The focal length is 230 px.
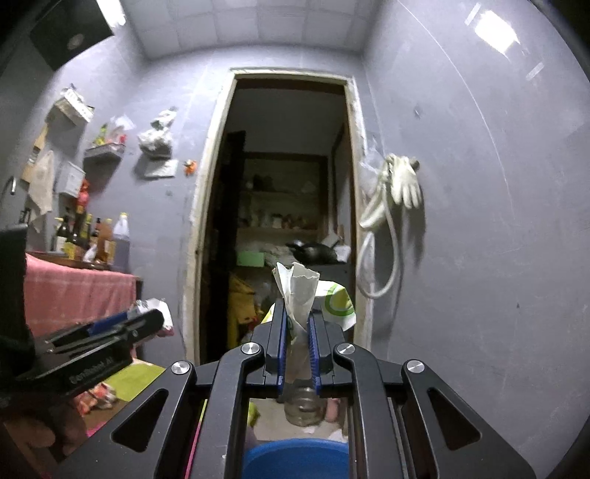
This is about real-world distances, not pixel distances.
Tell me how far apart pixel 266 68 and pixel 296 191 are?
135.1 cm

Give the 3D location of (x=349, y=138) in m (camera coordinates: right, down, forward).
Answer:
(0.299, -0.564, 1.077)

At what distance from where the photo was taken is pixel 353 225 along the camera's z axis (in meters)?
1.02

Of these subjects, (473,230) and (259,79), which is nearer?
(473,230)

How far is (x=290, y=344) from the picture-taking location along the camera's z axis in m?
0.10

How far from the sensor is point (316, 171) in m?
2.34

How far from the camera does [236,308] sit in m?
1.73

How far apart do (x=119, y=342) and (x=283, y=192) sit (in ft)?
7.36

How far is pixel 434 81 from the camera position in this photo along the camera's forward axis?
502 mm

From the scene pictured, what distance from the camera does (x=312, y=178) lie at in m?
2.32

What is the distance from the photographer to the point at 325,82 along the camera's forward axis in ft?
3.69

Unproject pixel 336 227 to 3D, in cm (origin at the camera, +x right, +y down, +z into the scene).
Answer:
(39.1, -16.3, 201.6)

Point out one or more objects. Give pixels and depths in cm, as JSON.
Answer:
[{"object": "white glove", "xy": [406, 184], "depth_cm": 66.4}, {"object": "open doorway", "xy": [280, 221], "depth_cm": 222.9}]

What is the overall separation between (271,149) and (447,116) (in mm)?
1980

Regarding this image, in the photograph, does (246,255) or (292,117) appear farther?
(246,255)

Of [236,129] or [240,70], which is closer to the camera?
[240,70]

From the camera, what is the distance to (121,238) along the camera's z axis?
27.23 inches

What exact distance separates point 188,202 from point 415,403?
0.99m
